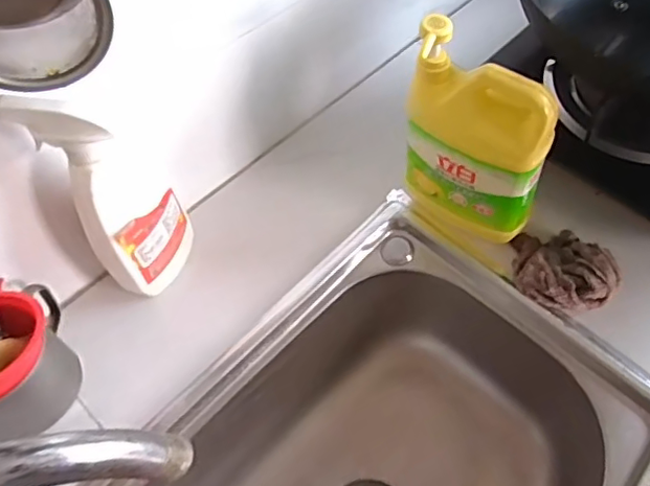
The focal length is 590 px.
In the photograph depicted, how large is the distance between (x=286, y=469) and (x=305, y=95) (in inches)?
17.91

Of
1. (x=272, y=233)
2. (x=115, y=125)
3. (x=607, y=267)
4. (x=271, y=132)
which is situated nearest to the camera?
(x=607, y=267)

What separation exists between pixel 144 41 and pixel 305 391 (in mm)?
455

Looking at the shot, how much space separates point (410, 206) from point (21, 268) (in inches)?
15.30

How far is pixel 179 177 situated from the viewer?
0.72 metres

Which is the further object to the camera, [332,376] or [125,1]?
[332,376]

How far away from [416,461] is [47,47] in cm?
59.7

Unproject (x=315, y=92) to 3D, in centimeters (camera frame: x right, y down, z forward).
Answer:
(-0.9, -19.4, 75.6)

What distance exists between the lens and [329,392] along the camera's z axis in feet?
2.61

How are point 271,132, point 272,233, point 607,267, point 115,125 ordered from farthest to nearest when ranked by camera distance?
point 272,233 → point 271,132 → point 115,125 → point 607,267

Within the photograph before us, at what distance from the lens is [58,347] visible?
0.62 m

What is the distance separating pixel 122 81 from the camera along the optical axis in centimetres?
65.4

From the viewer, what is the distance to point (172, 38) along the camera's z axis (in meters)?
0.65

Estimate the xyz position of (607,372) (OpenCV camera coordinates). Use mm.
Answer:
(283, 130, 574)

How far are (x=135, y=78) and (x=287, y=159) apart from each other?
234 mm

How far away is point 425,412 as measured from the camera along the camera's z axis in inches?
30.33

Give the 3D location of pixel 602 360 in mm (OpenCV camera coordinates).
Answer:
(280, 118, 578)

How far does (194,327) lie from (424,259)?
31.1 centimetres

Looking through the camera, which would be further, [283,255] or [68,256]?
[283,255]

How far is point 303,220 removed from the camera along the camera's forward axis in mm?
840

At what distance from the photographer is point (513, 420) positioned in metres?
0.72

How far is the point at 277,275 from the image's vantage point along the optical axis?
84.0 cm

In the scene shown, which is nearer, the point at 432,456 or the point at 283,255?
the point at 432,456
